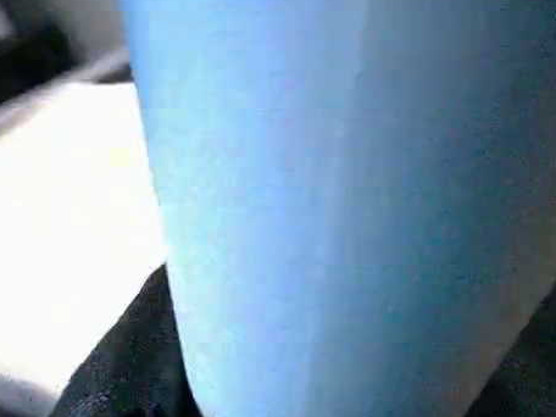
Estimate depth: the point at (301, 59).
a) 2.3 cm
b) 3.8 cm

b

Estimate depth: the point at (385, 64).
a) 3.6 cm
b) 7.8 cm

a

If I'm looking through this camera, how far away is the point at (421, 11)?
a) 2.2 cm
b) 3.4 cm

b

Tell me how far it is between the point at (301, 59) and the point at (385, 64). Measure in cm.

0.6 cm

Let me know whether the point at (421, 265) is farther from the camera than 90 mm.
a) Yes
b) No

b

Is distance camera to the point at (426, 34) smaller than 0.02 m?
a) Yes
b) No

b

